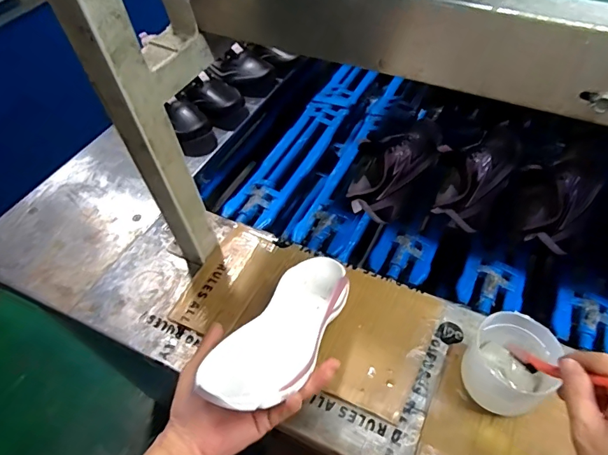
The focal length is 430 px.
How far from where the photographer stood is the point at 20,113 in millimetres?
1436

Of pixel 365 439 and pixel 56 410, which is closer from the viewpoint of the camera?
pixel 365 439

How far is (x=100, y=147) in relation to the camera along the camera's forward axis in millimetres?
819

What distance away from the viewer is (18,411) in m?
1.256

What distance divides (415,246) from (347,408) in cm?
27.9

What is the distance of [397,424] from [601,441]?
247mm

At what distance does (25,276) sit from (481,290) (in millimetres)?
669

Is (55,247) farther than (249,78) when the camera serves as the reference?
No

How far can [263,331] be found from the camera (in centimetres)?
48.4

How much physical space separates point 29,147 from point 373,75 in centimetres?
117.6

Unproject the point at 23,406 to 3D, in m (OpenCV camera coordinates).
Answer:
(-0.774, 0.498, 1.266)

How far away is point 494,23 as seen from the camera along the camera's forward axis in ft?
1.087

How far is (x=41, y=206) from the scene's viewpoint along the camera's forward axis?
74.4cm

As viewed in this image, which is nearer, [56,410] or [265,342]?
[265,342]

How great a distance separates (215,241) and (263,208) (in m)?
0.143

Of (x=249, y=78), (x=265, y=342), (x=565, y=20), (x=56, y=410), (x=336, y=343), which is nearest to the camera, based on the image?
(x=565, y=20)

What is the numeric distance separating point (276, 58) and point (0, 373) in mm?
1176

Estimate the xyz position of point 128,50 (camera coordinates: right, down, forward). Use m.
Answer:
(-0.161, -0.164, 0.412)

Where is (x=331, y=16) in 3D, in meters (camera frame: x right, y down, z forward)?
(0.026, -0.192, 0.387)

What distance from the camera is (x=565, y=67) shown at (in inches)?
12.70

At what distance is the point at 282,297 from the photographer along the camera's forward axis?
0.531m

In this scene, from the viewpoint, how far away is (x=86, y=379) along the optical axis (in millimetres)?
1290

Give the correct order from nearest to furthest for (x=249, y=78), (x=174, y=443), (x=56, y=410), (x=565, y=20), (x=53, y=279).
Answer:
(x=565, y=20) → (x=174, y=443) → (x=53, y=279) → (x=249, y=78) → (x=56, y=410)
